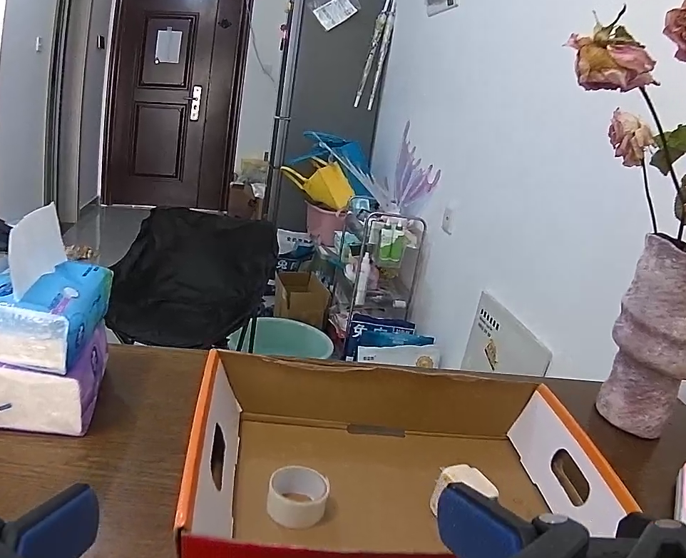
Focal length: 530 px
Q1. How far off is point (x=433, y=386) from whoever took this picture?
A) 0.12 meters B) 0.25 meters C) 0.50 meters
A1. C)

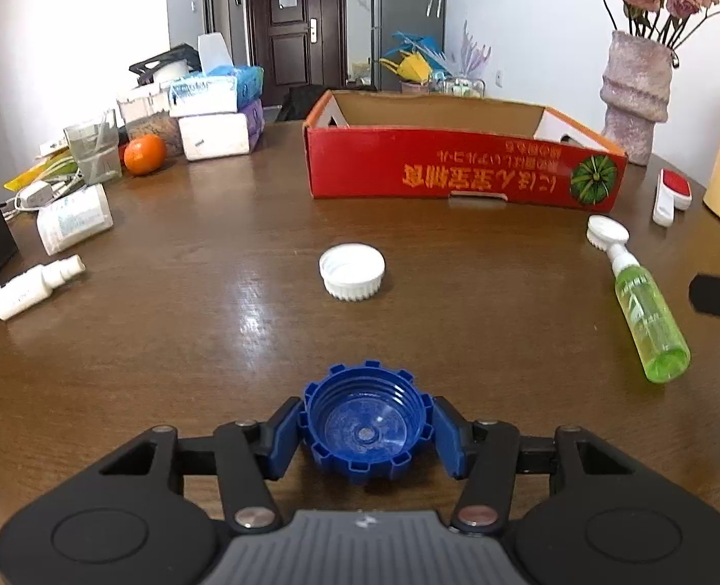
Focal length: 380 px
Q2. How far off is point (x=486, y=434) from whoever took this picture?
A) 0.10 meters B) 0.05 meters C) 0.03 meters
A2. A)

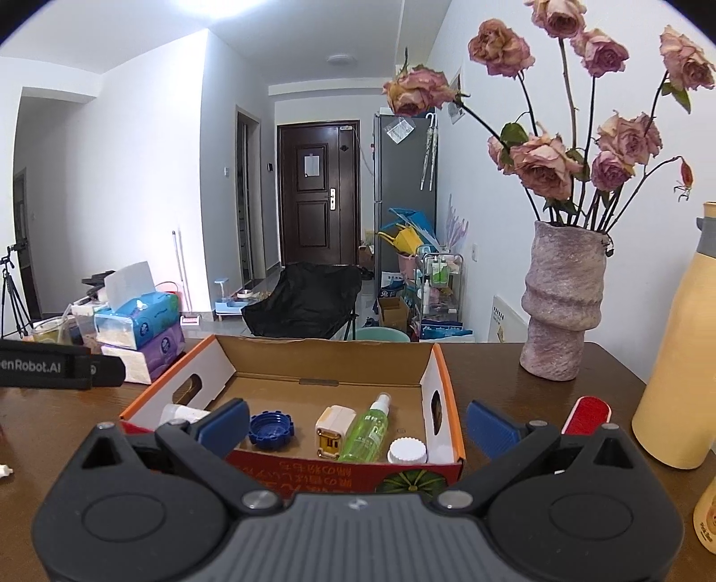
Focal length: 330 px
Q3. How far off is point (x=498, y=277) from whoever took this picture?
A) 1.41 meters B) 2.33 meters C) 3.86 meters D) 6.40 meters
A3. A)

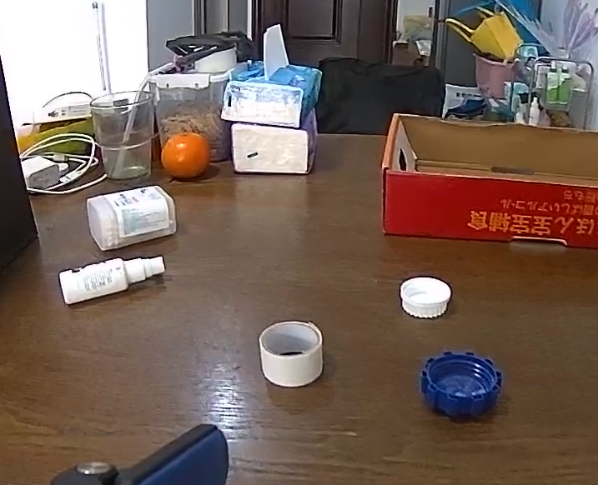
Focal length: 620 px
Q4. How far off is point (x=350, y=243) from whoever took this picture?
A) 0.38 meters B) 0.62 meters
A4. B)

